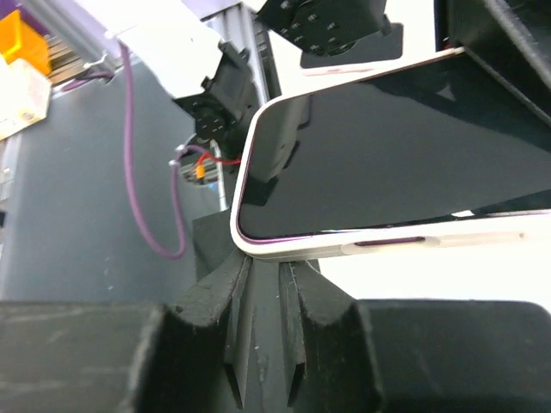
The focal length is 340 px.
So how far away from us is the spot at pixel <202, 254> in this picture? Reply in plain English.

The spot at pixel <202, 254> appears at a camera distance of 0.446 meters.

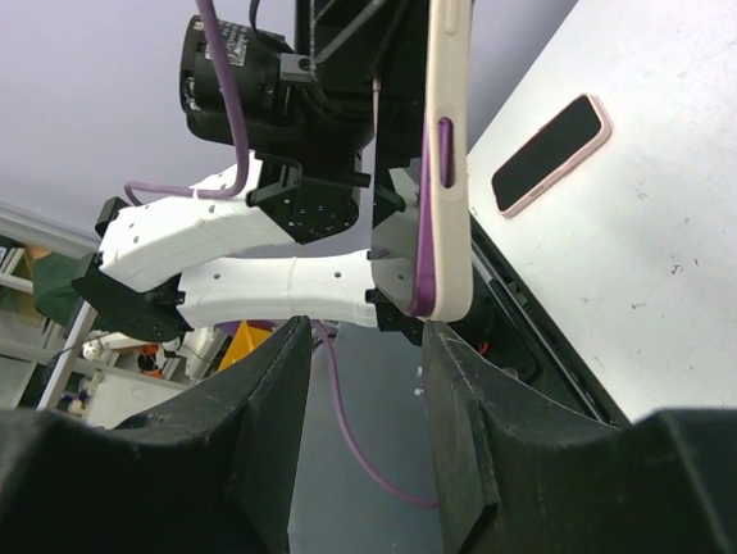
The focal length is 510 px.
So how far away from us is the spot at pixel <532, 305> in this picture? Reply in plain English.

The spot at pixel <532, 305> appears at a camera distance of 0.516 meters.

